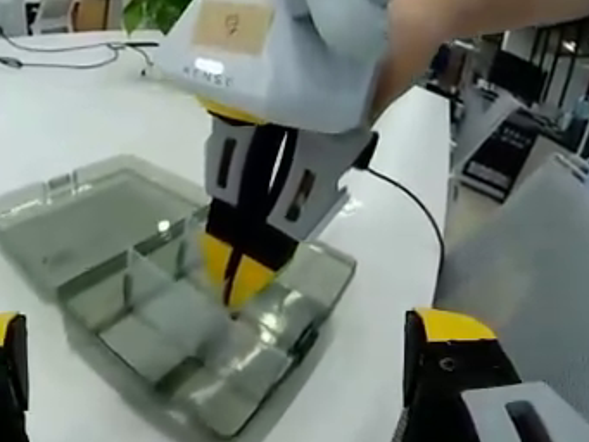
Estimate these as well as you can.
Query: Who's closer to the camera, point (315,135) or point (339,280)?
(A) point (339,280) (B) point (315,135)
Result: (B) point (315,135)
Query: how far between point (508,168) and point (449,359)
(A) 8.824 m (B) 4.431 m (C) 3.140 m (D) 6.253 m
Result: (C) 3.140 m
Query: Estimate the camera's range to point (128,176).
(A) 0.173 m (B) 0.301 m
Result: (B) 0.301 m
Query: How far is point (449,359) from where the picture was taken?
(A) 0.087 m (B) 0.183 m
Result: (A) 0.087 m
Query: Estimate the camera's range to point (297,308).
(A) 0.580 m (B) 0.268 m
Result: (B) 0.268 m
